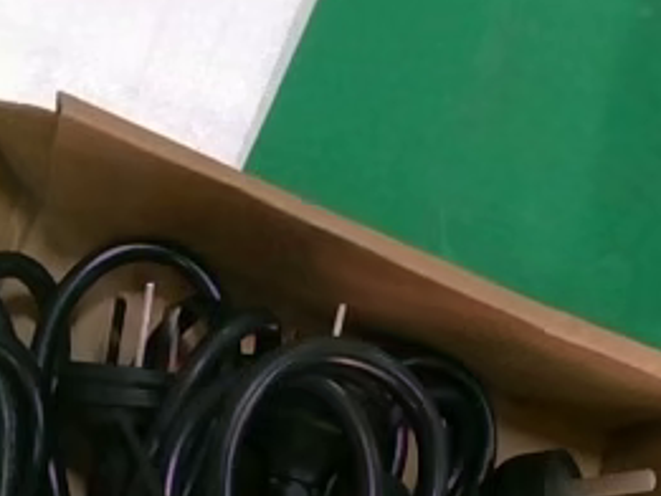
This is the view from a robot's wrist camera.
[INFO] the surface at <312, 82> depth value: 0.307m.
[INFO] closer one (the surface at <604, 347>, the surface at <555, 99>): The surface at <604, 347>.
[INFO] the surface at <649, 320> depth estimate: 0.315m.
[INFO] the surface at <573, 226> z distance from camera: 0.318m.
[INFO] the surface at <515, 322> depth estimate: 0.241m.
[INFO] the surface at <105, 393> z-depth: 0.220m.
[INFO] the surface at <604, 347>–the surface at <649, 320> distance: 0.079m.
